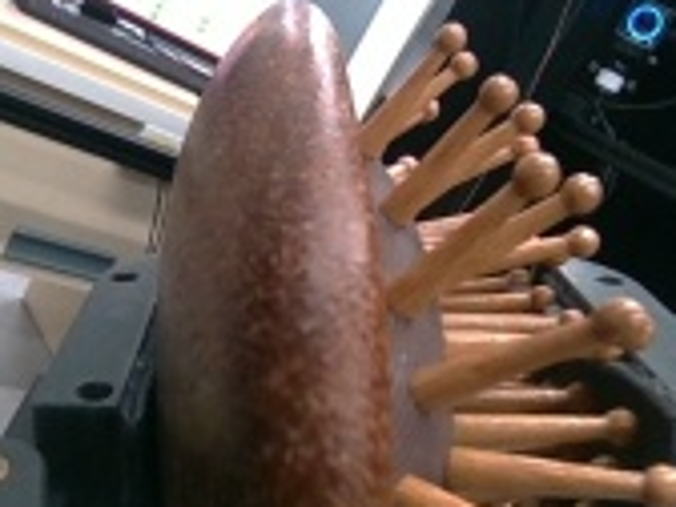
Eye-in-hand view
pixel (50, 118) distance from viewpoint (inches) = 43
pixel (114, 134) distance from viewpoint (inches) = 46
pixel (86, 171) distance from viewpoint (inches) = 60
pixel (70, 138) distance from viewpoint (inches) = 44
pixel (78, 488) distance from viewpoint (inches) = 3
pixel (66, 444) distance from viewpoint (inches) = 3
